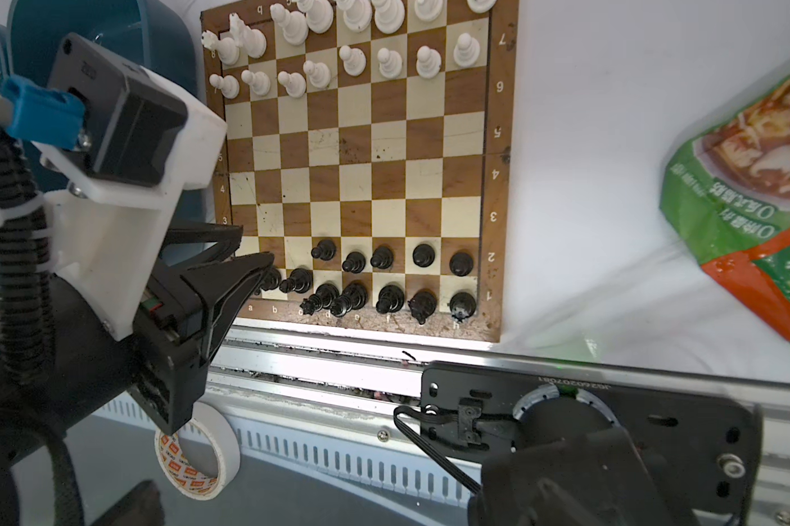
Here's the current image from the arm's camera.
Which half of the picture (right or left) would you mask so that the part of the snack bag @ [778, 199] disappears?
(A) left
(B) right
B

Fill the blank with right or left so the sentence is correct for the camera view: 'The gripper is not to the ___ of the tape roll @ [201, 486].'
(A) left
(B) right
A

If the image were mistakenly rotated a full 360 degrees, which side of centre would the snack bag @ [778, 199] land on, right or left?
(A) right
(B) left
A

